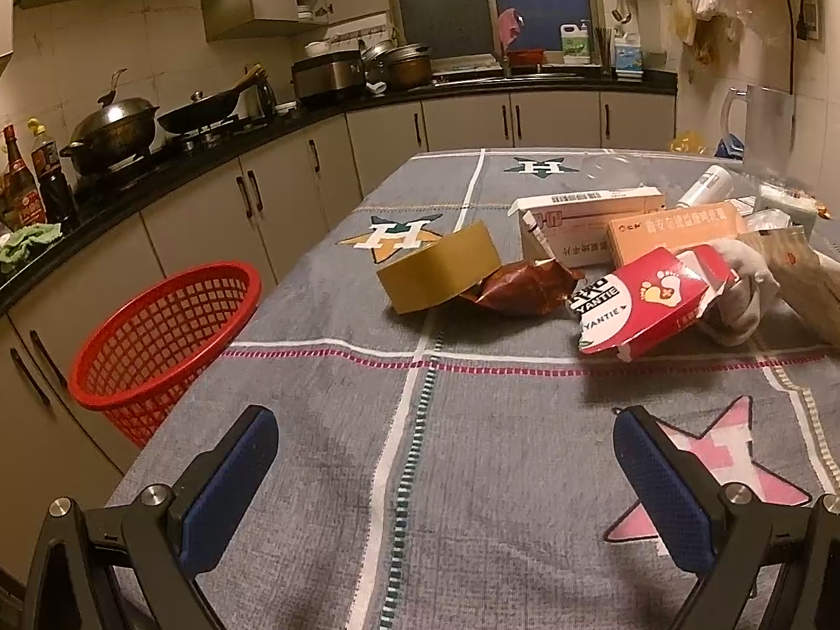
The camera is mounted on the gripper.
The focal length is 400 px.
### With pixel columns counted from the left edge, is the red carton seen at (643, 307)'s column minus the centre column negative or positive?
positive

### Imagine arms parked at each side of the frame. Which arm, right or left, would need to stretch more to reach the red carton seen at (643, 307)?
left

